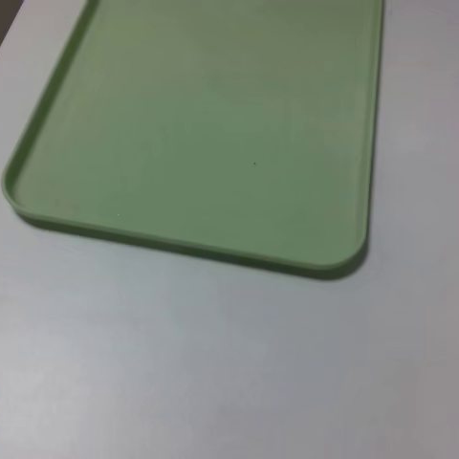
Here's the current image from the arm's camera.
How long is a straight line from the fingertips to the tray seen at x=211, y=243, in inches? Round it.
10 inches
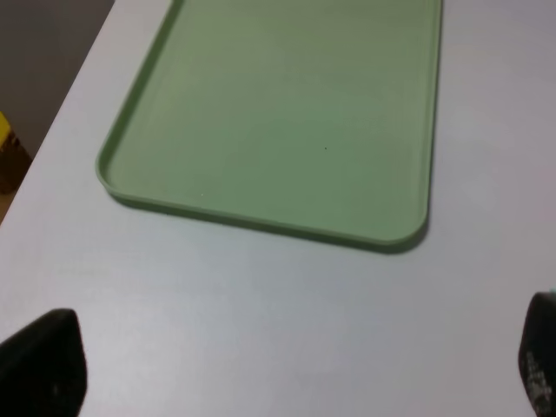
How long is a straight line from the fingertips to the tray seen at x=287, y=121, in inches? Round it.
13 inches
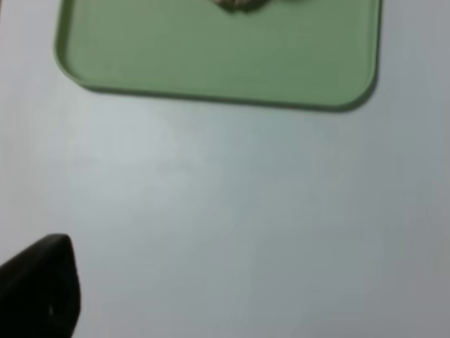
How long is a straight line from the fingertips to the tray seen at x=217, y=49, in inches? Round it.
12 inches
